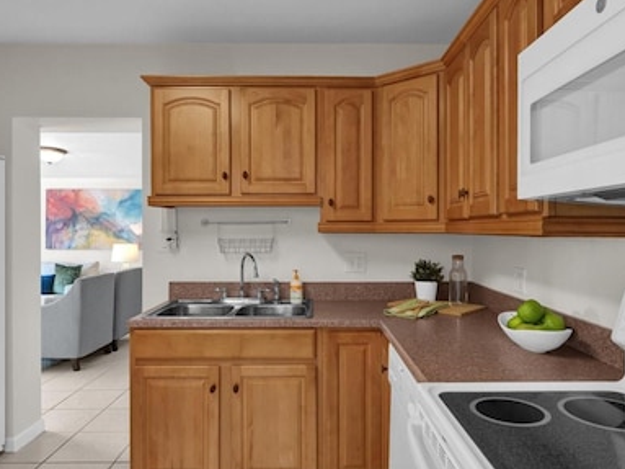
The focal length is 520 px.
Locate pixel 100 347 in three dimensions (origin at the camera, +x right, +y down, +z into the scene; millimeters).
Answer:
(-2077, 1103, 5103)

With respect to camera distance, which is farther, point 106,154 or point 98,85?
point 106,154

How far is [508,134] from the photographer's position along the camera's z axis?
1.68m

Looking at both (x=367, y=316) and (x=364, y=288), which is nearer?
(x=367, y=316)

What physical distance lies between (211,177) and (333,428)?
1427 mm

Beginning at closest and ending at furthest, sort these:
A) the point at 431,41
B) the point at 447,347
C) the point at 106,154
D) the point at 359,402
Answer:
the point at 447,347
the point at 359,402
the point at 431,41
the point at 106,154

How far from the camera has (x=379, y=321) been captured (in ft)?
7.83

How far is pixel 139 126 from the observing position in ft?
10.4

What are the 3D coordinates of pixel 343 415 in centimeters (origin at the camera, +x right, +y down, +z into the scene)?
(15, 85, 243)

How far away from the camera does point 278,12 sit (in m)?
2.63

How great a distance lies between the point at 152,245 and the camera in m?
3.08

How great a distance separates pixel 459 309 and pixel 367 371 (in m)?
0.56

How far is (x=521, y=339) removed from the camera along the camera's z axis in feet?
5.77

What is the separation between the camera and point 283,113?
279 centimetres

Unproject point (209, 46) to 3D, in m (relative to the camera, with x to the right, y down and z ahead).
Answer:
(-0.61, -1.11, 3.06)

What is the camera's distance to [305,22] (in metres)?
2.75

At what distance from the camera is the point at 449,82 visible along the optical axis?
247cm

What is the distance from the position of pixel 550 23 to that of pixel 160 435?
229 cm

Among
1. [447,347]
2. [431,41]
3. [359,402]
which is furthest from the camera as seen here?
[431,41]

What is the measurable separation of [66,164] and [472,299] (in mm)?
5994

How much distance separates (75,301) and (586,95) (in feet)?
14.9

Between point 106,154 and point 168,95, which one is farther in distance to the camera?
point 106,154

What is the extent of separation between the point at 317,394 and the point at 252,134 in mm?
1382
